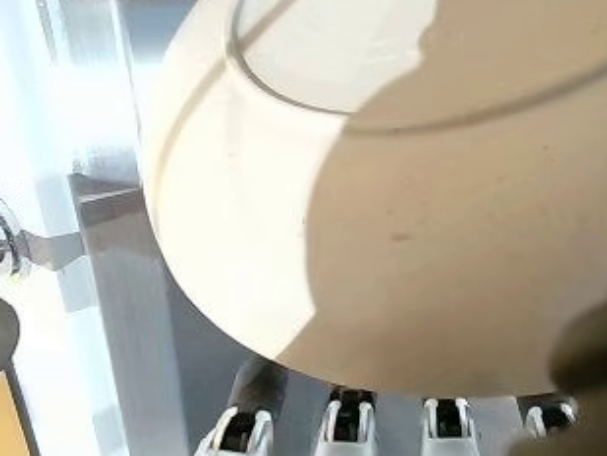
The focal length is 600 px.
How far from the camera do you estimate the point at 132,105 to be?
0.881 ft

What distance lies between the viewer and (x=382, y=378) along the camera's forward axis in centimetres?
9.3

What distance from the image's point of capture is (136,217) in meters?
0.30

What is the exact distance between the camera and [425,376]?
0.294 ft

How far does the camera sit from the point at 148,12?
0.26 m

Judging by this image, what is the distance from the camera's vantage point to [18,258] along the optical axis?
31.6cm

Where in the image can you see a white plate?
(401, 111)

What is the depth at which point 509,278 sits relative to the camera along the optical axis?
0.274 ft

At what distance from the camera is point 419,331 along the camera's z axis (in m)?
0.09
